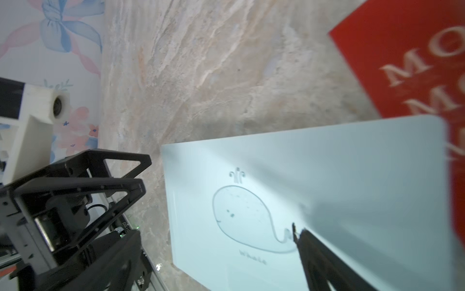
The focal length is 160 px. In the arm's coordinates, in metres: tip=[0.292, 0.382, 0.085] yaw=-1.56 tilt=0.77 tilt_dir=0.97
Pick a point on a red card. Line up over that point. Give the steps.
Red card: at (399, 40)
Going straight down, the gripper lands at: (255, 213)
Gap right in the image ≈ 0.076 m
Gap up in the image ≈ 0.107 m
Image right, in the arm's axes = (cos(yaw), sin(yaw)) = (cos(-1.56), sin(-1.56)) = (0.011, -1.000)
Image up, in the arm's axes = (-sin(yaw), cos(yaw)) = (1.000, 0.011)
Move = gap right · image right + gap up · image up = 0.076 · (0.011, -1.000) + 0.107 · (1.000, 0.011) = (0.108, -0.075) m
New position = tip + move = (0.292, 0.382) + (0.108, -0.075) = (0.400, 0.307) m
Distance to move = √(0.108² + (-0.075)²) = 0.131 m
Lined up to begin with (within 0.02 m)? 0.131 ≥ 0.02, so no
